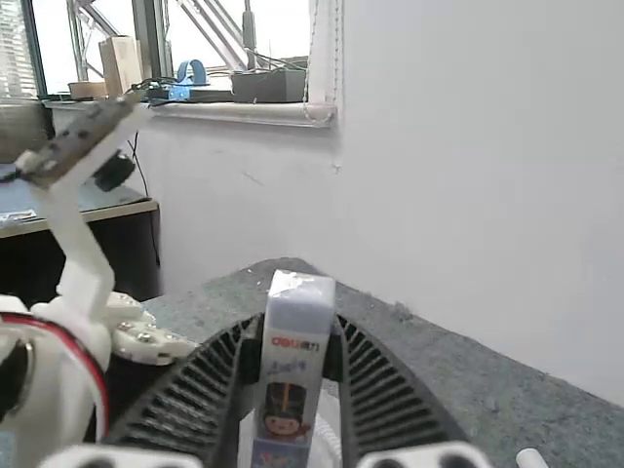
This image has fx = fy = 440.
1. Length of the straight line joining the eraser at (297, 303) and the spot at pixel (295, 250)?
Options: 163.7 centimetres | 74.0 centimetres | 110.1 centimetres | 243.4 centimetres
74.0 centimetres
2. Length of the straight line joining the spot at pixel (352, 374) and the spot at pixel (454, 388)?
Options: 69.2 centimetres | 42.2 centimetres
42.2 centimetres
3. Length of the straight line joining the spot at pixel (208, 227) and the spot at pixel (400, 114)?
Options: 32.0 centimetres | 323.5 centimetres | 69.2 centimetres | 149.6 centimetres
69.2 centimetres
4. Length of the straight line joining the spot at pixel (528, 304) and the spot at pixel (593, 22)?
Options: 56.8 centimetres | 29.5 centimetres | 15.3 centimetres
29.5 centimetres
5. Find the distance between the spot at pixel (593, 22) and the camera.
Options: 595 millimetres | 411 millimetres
411 millimetres
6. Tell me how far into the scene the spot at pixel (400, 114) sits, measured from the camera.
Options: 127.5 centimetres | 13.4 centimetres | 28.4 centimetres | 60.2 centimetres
60.2 centimetres
